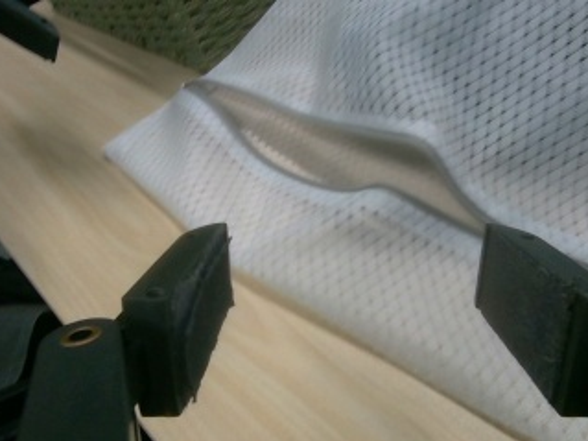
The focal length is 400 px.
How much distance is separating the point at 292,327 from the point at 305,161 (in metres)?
0.105

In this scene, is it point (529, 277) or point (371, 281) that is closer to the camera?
point (529, 277)

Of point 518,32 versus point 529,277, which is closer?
point 529,277

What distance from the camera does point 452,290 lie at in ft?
0.582

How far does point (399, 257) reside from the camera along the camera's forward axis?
0.634 feet

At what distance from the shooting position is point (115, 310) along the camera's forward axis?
0.706 feet

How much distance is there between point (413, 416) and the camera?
157 mm

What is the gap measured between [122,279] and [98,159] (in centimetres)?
11.1

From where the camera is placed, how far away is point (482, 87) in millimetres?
198

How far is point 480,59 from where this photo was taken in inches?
7.74

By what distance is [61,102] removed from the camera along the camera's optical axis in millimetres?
346

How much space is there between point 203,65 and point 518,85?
0.232 metres

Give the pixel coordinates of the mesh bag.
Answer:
(518, 111)

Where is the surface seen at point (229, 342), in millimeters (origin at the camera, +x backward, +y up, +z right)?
(-192, -58, -30)

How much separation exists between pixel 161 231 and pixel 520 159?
201mm

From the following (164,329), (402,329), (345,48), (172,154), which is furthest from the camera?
(172,154)

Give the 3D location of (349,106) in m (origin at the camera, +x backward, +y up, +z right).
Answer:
(-0.218, 0.063, 0.031)

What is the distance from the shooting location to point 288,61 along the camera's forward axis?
0.903 ft
